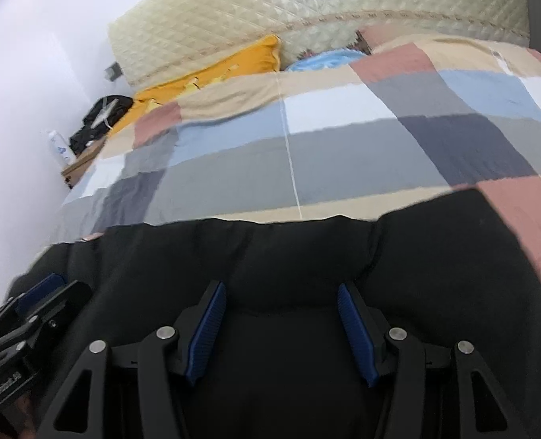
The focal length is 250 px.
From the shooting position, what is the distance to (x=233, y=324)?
0.364ft

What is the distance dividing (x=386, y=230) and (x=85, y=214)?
24.74 inches

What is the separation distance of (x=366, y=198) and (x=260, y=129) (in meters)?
0.26

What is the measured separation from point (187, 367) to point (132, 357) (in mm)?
20

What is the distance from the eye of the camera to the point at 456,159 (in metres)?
0.25

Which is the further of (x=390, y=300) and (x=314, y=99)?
(x=314, y=99)

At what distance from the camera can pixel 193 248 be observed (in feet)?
0.47

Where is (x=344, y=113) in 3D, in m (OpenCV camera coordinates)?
(0.128, -0.186, 0.388)

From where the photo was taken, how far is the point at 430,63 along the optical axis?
376 mm

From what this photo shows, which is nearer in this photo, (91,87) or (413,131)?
(413,131)

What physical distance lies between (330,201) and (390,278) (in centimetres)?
16.9

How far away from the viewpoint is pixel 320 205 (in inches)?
10.84

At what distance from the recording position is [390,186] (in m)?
0.26

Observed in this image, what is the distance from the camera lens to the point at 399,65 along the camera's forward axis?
0.41 meters

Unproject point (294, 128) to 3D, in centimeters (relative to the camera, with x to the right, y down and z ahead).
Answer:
(4.1, -15.9, 40.3)

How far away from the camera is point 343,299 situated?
0.349 ft

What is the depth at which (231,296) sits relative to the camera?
12.4 cm

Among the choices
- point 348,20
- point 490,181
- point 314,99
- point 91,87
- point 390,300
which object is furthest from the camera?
point 91,87

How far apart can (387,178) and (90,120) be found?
146.8cm

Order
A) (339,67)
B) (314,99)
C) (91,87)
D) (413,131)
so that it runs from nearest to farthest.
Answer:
(413,131) < (314,99) < (339,67) < (91,87)

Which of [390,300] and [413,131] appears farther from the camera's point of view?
[413,131]

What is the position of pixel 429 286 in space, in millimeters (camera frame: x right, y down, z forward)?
(84, 35, 106)

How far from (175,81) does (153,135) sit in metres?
0.32
